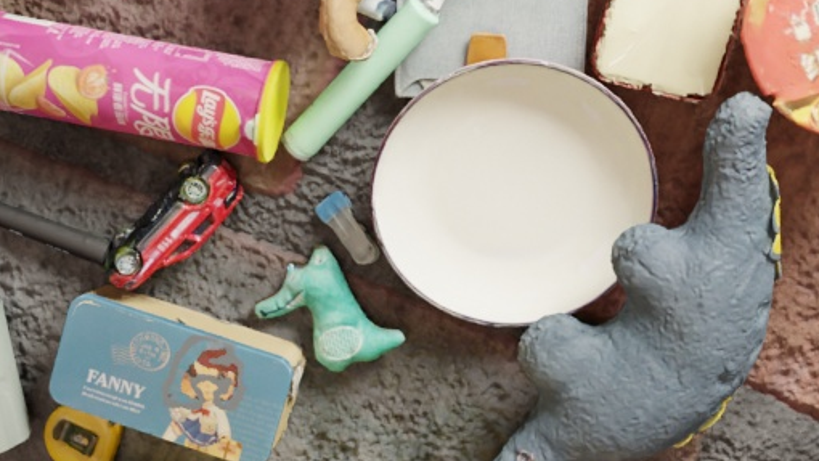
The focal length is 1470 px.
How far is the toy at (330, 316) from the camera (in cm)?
105.5
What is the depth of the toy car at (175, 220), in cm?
104.6
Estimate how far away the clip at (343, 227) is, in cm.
104.7
